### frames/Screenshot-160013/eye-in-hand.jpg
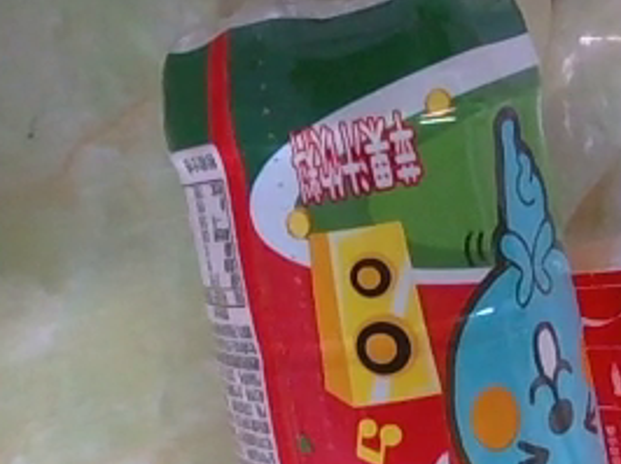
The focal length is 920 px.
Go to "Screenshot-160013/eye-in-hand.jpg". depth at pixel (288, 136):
12.7 centimeters
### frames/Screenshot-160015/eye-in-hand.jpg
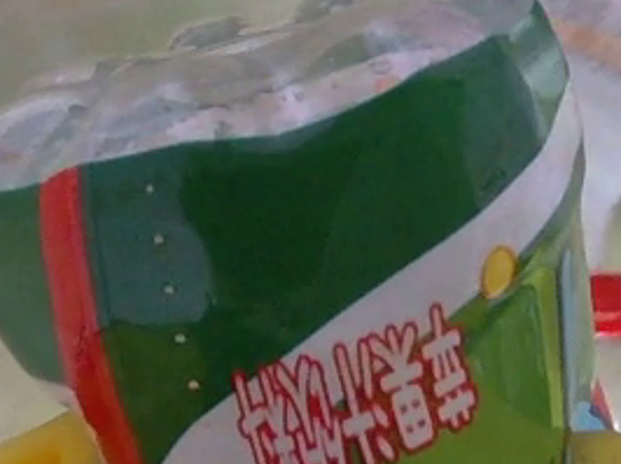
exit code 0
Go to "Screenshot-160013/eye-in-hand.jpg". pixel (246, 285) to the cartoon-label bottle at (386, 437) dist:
2.9 centimeters
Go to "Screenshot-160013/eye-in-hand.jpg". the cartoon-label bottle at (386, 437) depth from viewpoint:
13.1 centimeters
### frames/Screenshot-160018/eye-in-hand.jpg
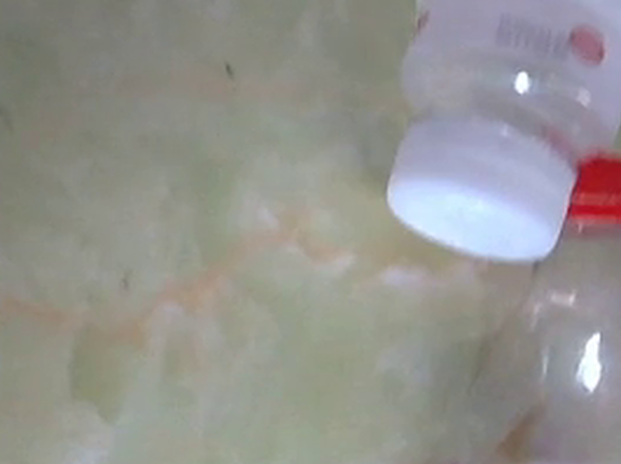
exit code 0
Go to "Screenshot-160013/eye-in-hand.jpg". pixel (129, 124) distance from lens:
17.2 centimeters
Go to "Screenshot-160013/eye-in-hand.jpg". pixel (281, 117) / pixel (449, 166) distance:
2.4 centimeters
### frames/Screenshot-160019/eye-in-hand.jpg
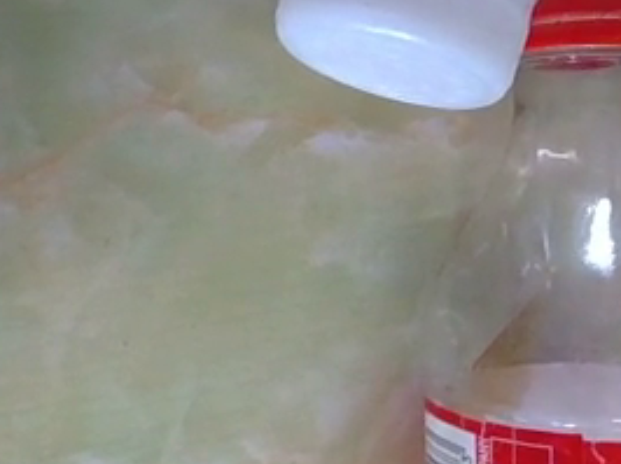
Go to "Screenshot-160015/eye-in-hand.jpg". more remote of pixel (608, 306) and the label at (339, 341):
Pixel (608, 306)
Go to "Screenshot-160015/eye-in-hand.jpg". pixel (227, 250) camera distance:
6.4 centimeters
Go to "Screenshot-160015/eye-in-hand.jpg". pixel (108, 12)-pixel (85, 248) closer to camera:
Pixel (85, 248)
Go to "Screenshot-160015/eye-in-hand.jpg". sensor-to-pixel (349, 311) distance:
6.6 centimeters
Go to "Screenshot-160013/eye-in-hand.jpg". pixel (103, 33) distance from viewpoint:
17.0 centimeters
